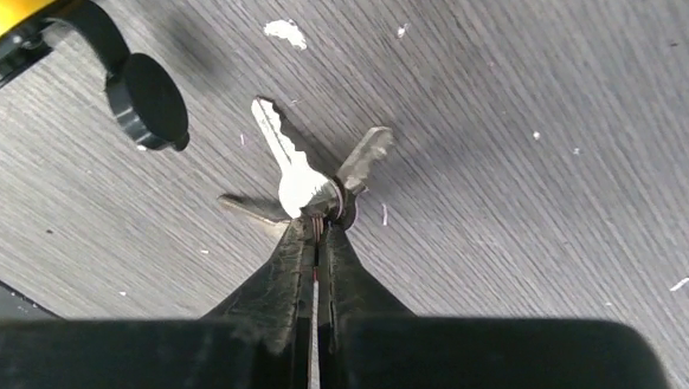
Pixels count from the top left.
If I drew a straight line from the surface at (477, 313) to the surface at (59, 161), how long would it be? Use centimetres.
15.4 centimetres
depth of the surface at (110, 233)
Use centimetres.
18.7 centimetres
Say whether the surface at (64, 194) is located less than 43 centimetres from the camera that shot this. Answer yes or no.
yes
